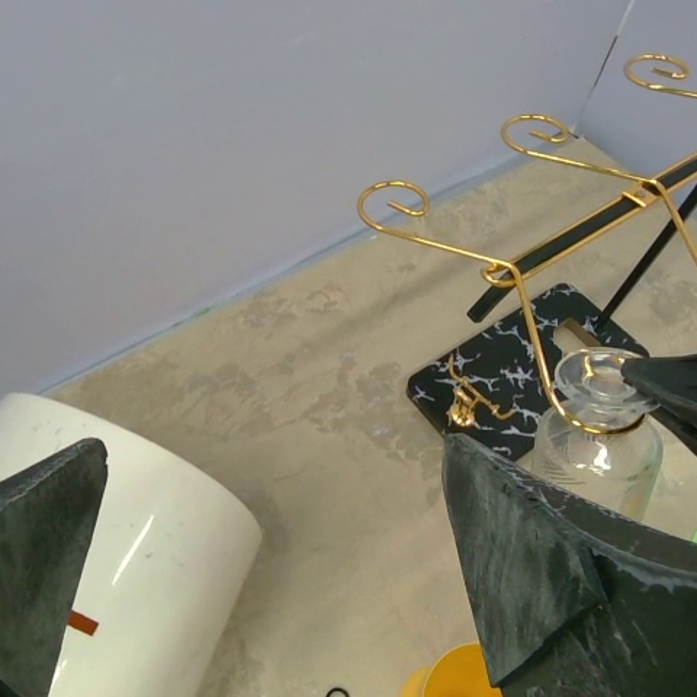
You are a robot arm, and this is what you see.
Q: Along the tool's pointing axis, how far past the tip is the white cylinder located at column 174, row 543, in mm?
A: 66 millimeters
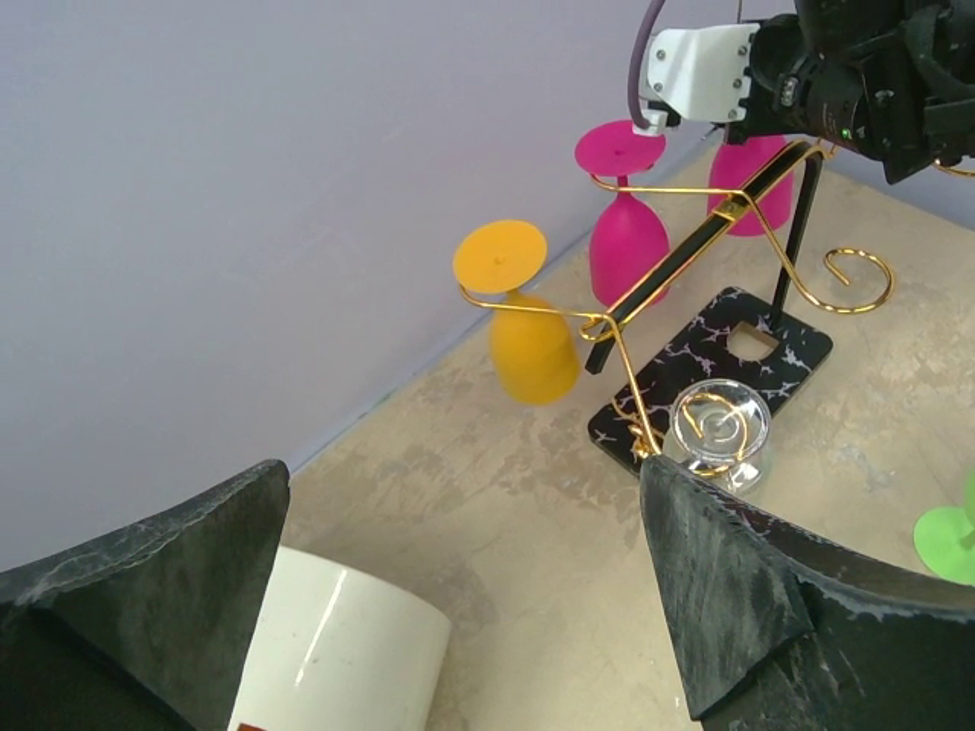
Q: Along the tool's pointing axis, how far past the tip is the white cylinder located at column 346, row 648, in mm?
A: 46 millimeters
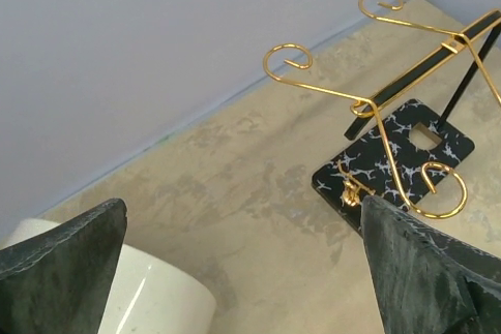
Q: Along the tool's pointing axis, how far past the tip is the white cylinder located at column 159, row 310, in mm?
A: 44 millimeters
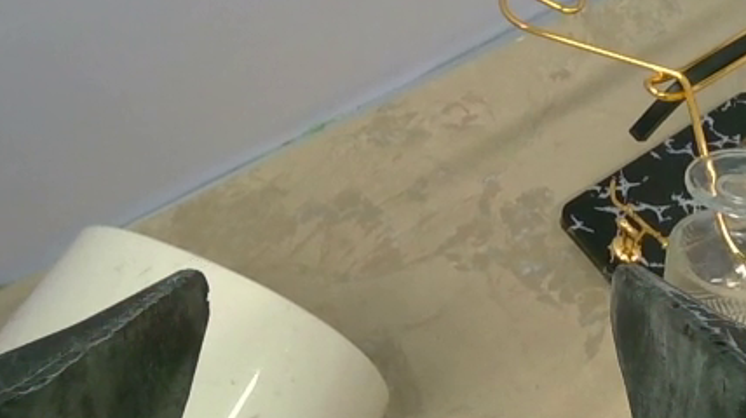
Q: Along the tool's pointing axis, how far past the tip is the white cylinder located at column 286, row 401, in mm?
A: 66 millimeters
